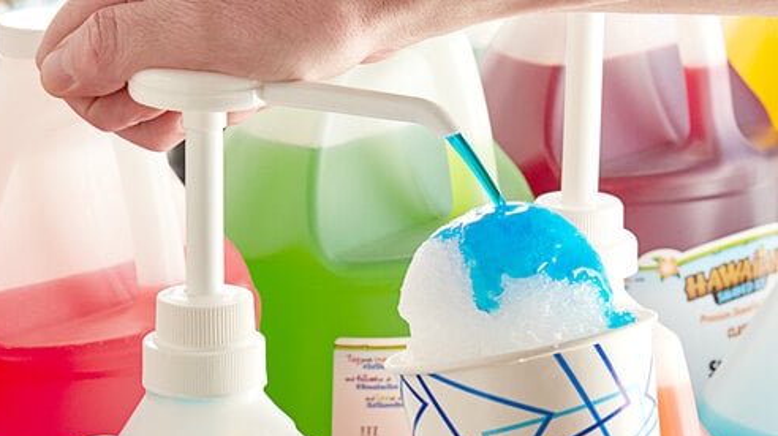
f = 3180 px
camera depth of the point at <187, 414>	1078mm
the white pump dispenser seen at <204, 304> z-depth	1074mm
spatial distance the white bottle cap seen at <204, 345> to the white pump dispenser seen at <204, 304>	14mm
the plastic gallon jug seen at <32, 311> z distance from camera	1188mm
